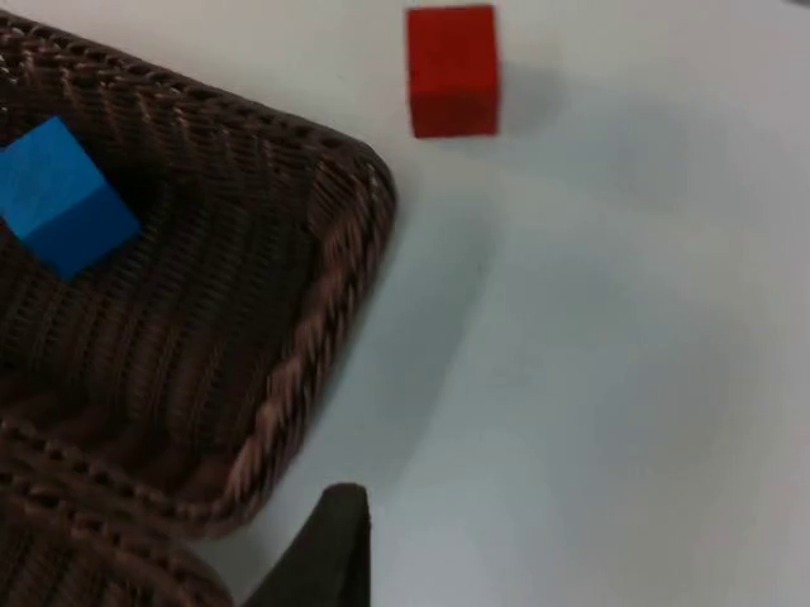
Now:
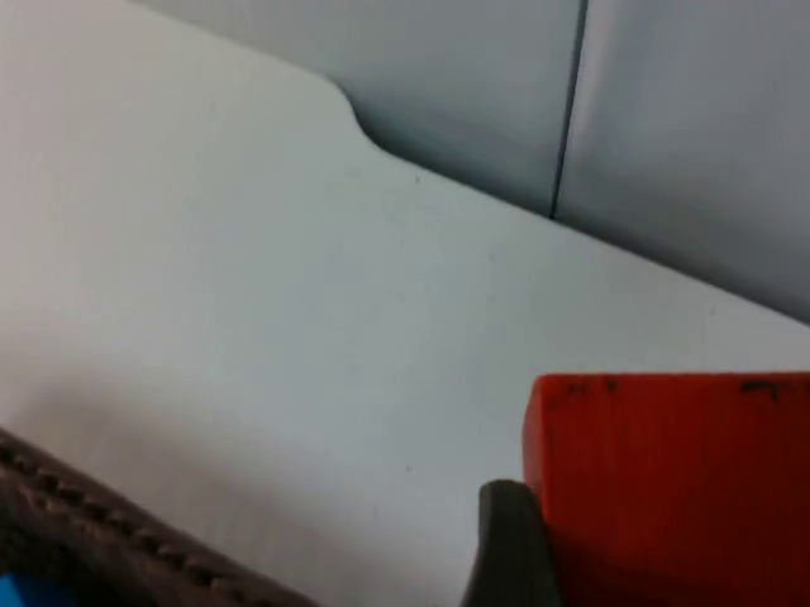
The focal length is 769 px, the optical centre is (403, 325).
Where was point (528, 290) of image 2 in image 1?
out of view
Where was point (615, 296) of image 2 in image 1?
out of view
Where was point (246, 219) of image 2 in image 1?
out of view
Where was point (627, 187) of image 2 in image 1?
out of view
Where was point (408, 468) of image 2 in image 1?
[342, 75]
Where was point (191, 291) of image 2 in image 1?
out of view
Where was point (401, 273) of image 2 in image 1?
out of view
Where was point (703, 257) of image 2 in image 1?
out of view
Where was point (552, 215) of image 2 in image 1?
out of view
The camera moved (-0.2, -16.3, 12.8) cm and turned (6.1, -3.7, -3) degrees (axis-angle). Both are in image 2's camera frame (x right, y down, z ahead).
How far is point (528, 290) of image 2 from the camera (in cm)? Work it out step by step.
Same point in image 1: out of view, so can't triangulate
Estimated depth ≈ 36.6 cm
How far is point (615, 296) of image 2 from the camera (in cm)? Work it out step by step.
Same point in image 1: out of view, so can't triangulate
Estimated depth ≈ 36.1 cm
